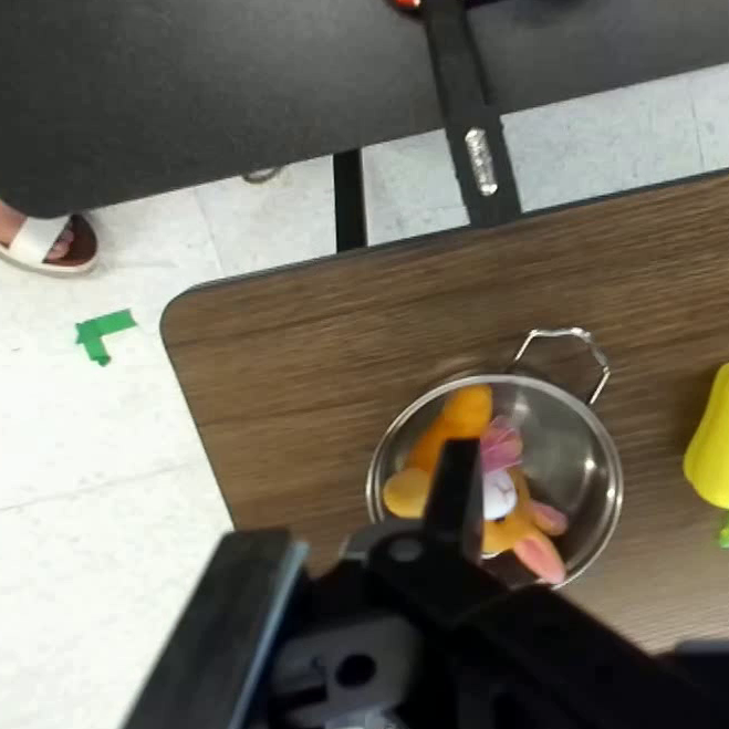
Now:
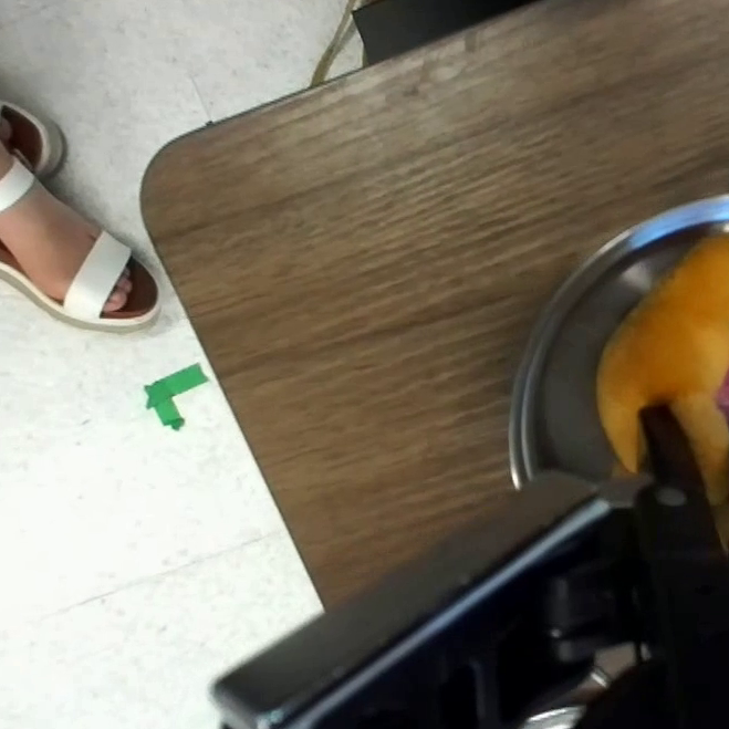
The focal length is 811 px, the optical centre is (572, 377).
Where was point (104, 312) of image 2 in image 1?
[46, 259]
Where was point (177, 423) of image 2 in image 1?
[104, 359]
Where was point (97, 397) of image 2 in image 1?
[30, 329]
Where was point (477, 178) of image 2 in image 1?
[362, 333]
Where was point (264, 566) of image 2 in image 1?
[174, 493]
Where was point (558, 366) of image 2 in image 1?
[398, 443]
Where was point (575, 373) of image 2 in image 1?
[408, 447]
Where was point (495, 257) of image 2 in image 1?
[368, 376]
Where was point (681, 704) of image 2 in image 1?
on the gripper
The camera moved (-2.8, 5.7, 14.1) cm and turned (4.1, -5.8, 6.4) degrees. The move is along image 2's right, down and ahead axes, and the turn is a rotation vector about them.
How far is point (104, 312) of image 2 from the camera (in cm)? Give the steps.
Same point in image 1: (46, 259)
Lens distortion: small
With the camera's turn undone = (46, 259) rotated by (-4.1, 5.8, -6.4) degrees = (152, 374)
Parallax in y = 374 - 312 = 62 px
Pixels from centre = 374 - 377 = -3 px
Depth = (focal length · move down - pixels from centre · move ahead) / parallax = (811 · 5.7 - (-3) · 14.1) / 62 = (4622.7 - (-42.3)) / 62 = 4665 / 62 = 75.2 cm
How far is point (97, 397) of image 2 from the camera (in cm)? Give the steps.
Same point in image 1: (30, 329)
Lens distortion: small
With the camera's turn undone = (30, 329) rotated by (-4.1, 5.8, -6.4) degrees = (142, 441)
Parallax in x = 142 - 97 = 45 px
Pixels from centre = 142 - 572 = -430 px
Depth = (focal length · move right - pixels from centre · move ahead) / parallax = (811 · (-2.8) - (-430) · 14.1) / 45 = (-2270.8 - (-6063)) / 45 = 3792.2 / 45 = 84.3 cm
